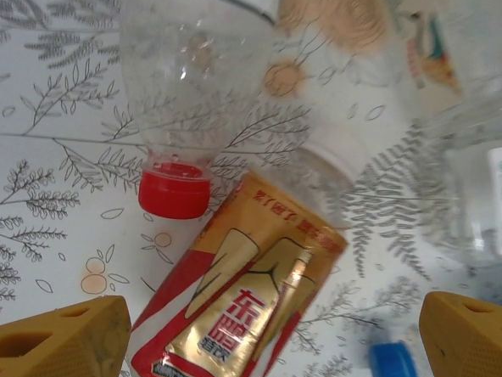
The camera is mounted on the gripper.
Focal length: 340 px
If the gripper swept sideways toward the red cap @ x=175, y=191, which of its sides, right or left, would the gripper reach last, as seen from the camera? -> left
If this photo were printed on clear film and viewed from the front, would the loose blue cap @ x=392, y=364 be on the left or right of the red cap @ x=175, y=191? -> right
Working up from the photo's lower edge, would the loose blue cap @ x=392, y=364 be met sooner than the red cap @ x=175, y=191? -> yes
